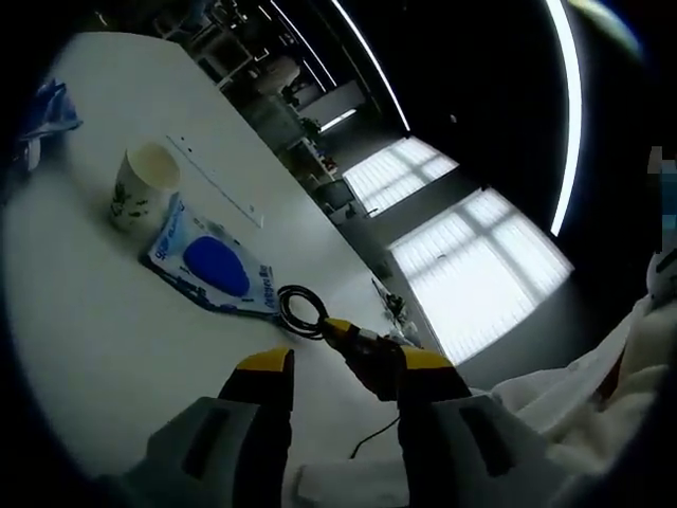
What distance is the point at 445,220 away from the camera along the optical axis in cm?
275.0

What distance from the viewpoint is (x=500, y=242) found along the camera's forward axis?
2.19 meters

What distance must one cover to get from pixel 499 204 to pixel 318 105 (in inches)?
184.75

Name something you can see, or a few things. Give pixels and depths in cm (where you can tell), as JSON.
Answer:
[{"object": "thin pale strip", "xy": [217, 180], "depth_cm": 38.3}, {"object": "paper cup", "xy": [143, 191]}, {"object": "blue-and-white packet", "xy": [212, 265], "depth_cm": 25.2}, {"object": "coiled black cable", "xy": [302, 312]}, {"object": "white table", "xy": [95, 339]}]

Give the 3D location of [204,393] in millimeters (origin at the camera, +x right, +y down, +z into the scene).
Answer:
(-138, 138, 151)

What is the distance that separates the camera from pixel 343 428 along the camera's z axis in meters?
0.30

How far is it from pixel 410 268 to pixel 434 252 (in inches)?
13.89

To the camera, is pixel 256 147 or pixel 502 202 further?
pixel 502 202

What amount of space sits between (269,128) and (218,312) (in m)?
1.52

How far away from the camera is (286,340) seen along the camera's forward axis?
33.0 cm

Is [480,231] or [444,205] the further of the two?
[444,205]

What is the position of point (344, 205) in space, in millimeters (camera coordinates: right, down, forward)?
(-22, -632, 3088)

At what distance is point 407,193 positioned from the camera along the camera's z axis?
11.048ft

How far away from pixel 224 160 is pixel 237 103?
7.895ft

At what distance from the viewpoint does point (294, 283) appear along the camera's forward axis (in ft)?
1.55

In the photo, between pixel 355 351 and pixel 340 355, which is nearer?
pixel 355 351

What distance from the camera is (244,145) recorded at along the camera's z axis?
62.2 cm

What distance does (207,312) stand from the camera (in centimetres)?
22.0
